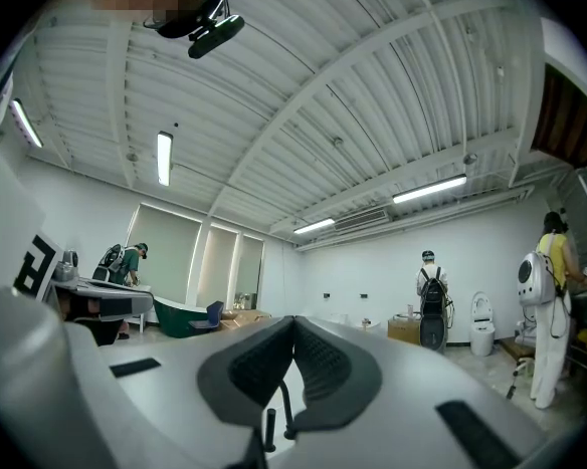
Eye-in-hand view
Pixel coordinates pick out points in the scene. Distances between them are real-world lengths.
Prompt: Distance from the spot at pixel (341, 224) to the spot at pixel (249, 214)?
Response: about 233.3 centimeters

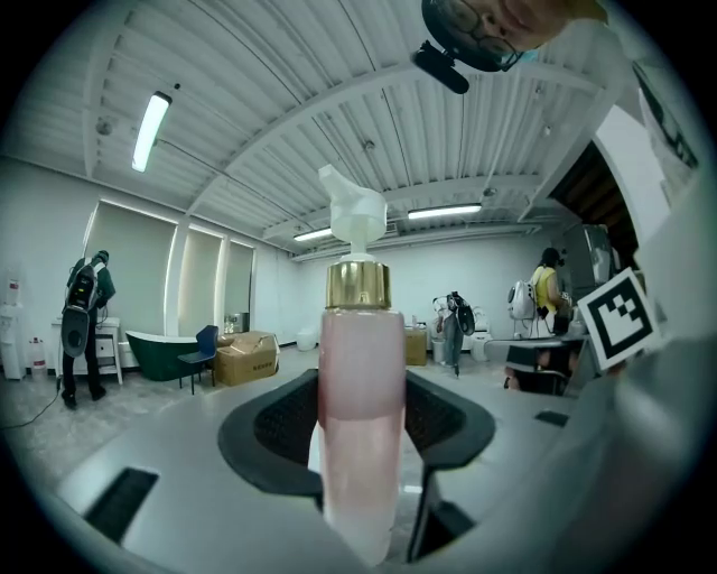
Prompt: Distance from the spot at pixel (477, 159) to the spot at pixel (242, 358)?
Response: about 416.4 centimeters

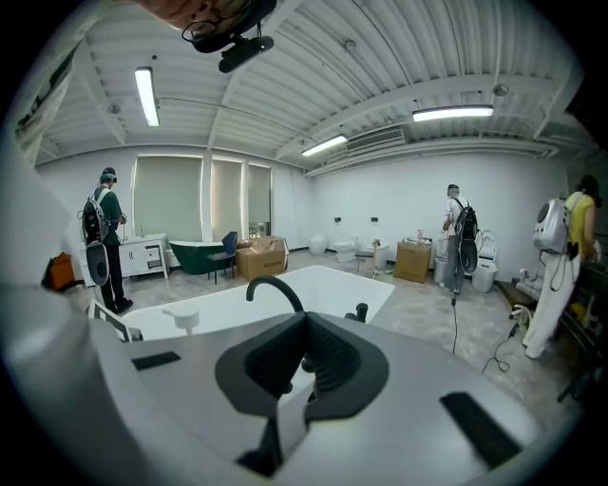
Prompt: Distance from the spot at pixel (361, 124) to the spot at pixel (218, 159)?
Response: about 334.1 centimeters

